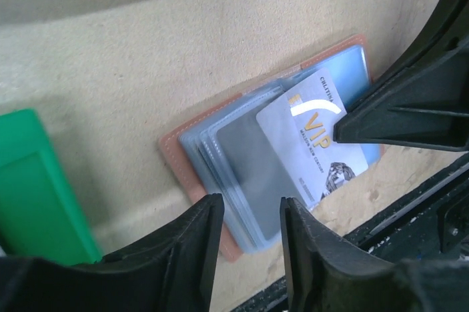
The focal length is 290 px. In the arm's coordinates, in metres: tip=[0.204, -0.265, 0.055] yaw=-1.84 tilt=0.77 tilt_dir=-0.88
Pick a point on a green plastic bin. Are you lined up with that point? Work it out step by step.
Green plastic bin: at (31, 215)
Where the gripper would land if it went straight down: (233, 188)
Offset right in the picture ≈ -0.089 m
Offset up in the picture ≈ 0.012 m (as if seen from straight overhead; perspective puts the point's pixel below the landing spot)
Picture right, in the arm's axes = (cos(yaw), sin(yaw)) = (cos(-1.84), sin(-1.84)) = (-0.266, -0.964)
Picture up, in the arm's axes = (-sin(yaw), cos(yaw)) = (0.964, -0.266)
Move = offset right × picture right + offset up × picture up = -0.089 × (-0.266, -0.964) + 0.012 × (0.964, -0.266) = (0.035, 0.083) m
Goal = tip + move = (0.204, -0.265) + (0.035, 0.083) = (0.239, -0.182) m
Length of the move = √(0.035² + 0.083²) = 0.090 m
Lined up (within 0.02 m)? 0.090 ≥ 0.02, so no
